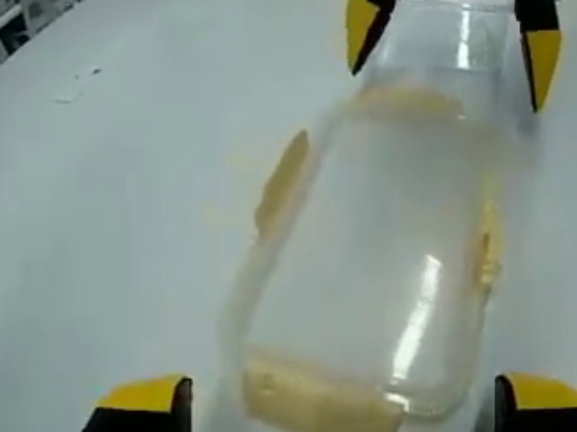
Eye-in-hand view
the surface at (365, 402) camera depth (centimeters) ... 14
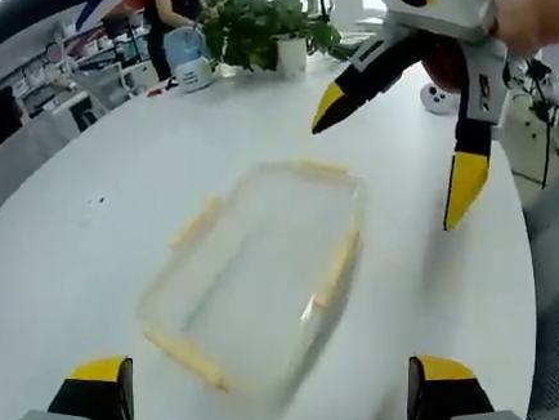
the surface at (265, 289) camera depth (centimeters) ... 23
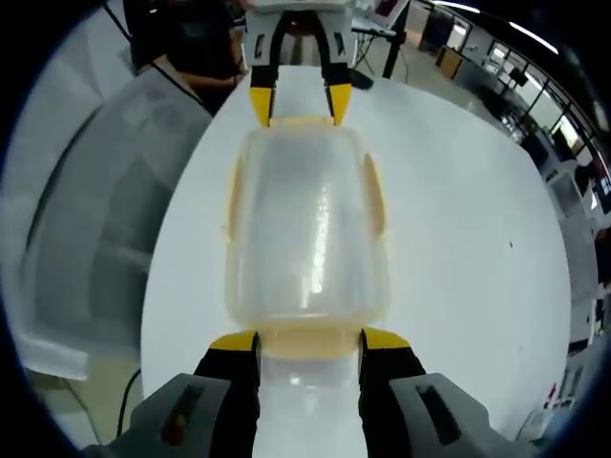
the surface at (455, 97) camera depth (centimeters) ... 187
